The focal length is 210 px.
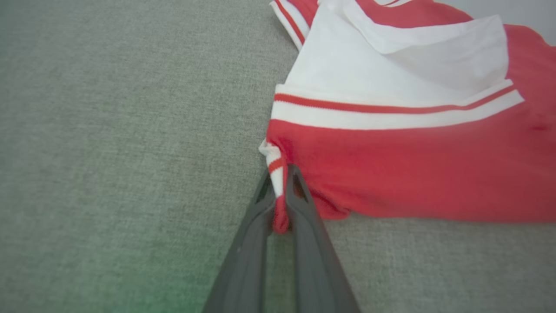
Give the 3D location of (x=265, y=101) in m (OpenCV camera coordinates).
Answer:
(-0.008, -0.036, 0.118)

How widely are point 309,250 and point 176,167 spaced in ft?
0.232

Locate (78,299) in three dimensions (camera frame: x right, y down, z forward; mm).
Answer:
(-76, 50, 74)

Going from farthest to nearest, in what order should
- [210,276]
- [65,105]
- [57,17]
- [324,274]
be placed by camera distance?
[57,17] > [65,105] > [210,276] > [324,274]

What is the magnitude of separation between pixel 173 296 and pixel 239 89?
0.104 meters

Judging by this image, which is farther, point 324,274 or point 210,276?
point 210,276

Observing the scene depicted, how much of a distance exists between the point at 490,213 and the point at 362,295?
0.274 ft

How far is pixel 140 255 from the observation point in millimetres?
82

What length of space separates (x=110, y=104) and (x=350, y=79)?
138mm

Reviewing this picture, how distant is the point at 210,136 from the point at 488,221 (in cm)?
15.1

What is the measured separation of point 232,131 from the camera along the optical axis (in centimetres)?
10.8

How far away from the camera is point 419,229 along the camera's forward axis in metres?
0.099

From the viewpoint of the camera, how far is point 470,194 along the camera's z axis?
0.106 meters

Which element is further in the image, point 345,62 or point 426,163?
point 345,62

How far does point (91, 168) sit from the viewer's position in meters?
0.093

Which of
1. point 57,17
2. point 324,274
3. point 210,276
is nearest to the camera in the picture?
point 324,274

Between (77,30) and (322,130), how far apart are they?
0.583 feet

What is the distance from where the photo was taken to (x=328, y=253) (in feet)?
0.206

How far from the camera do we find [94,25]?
0.136m

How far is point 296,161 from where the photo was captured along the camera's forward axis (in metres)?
0.103

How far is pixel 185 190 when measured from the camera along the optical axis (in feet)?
0.307

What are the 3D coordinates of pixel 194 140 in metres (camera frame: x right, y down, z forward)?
(-0.042, -0.013, 0.104)

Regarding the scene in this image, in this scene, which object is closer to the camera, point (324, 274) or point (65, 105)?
point (324, 274)
